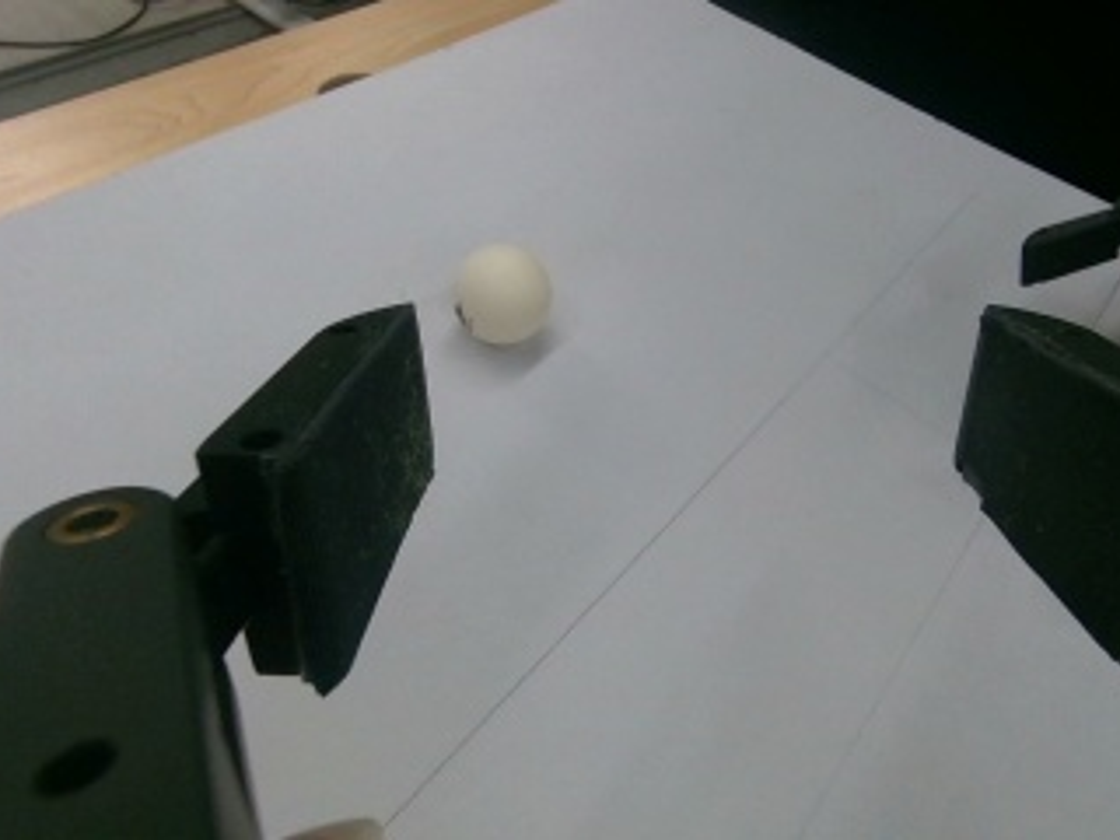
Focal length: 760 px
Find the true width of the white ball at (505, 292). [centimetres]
3.7 cm.

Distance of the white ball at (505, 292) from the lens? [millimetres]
292 mm.

